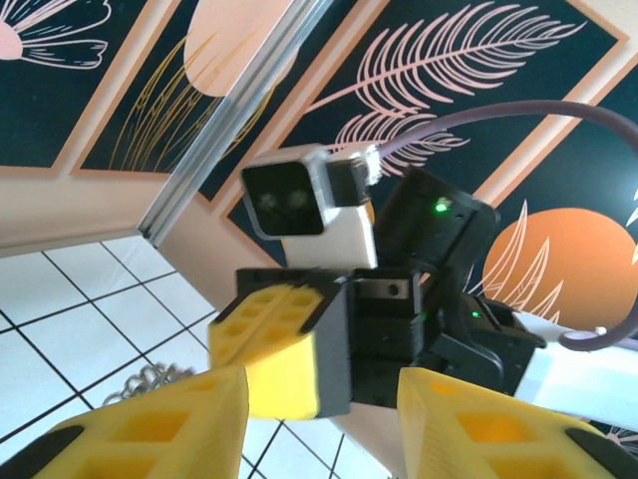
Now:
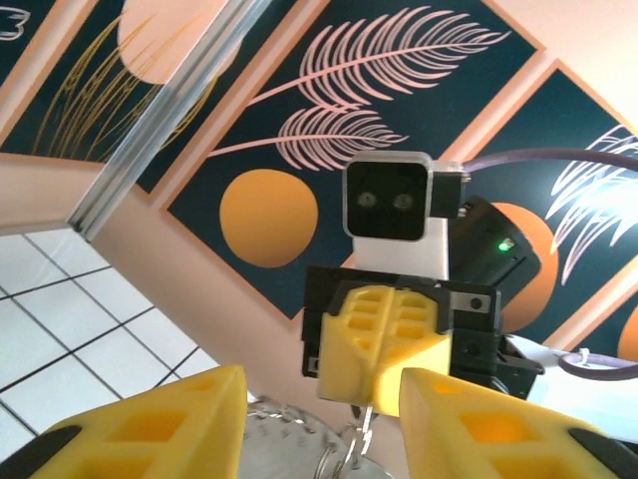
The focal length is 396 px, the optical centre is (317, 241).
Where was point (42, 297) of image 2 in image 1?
[117, 302]
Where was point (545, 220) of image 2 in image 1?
[626, 226]
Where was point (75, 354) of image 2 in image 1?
[146, 357]
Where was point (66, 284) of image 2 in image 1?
[137, 289]
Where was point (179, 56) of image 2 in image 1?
[239, 68]
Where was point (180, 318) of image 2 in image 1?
hidden
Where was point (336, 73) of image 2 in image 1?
[394, 77]
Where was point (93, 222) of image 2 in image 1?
[160, 228]
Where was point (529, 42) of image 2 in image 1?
[609, 32]
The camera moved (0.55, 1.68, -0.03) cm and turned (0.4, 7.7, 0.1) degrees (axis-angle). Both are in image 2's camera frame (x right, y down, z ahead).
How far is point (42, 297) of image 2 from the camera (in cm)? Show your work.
In image 1: (117, 302)
Lens distortion: small
Without the rotation = (117, 302) rotated by (-0.4, -7.7, -0.1) degrees = (45, 310)
Disparity in y = 310 - 297 = 13 px
Pixels from centre = 310 - 241 = 69 px
Depth = (focal length · move down - pixels from centre · move ahead) / disparity = (396 · 1.68 - 69 · (-0.03)) / 13 = (665.28 - (-2.07)) / 13 = 667.35 / 13 = 51.3 cm
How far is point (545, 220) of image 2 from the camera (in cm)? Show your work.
In image 1: (626, 226)
Lens distortion: small
Without the rotation = (626, 226) rotated by (-0.4, -7.7, -0.1) degrees = (548, 230)
Disparity in y = 230 - 220 = 10 px
Pixels from centre = 230 - 241 = -11 px
Depth = (focal length · move down - pixels from centre · move ahead) / disparity = (396 · 1.68 - (-11) · (-0.03)) / 10 = (665.28 - 0.33) / 10 = 664.95 / 10 = 66.5 cm
